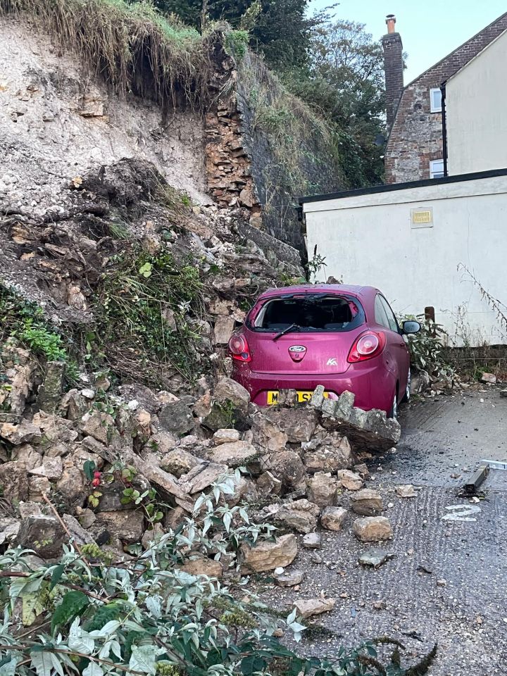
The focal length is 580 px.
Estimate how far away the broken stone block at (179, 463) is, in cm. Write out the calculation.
Edge pixels: (165, 453), (190, 470)
Actual size ≈ 22.4 cm
Size in pixels = √((190 - 165)² + (470 - 453)²) = 30 px
Distance from the camera = focal length · actual size / size in pixels = 580 · 22.4 / 30 = 433.1 cm
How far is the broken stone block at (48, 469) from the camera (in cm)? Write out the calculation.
Edge pixels: (29, 471), (62, 471)
Actual size ≈ 23.3 cm
Size in pixels = 62 - 29 = 33 px
Distance from the camera = focal length · actual size / size in pixels = 580 · 23.3 / 33 = 409.5 cm
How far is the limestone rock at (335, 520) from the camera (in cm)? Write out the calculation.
Edge pixels: (320, 518), (346, 518)
Actual size ≈ 19.1 cm
Size in pixels = 346 - 320 = 26 px
Distance from the camera = focal length · actual size / size in pixels = 580 · 19.1 / 26 = 426.1 cm
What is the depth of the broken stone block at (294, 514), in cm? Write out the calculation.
Edge pixels: (278, 509), (317, 525)
Actual size ≈ 30.9 cm
Size in pixels = √((317 - 278)² + (525 - 509)²) = 42 px
Distance from the camera = focal length · actual size / size in pixels = 580 · 30.9 / 42 = 426.7 cm
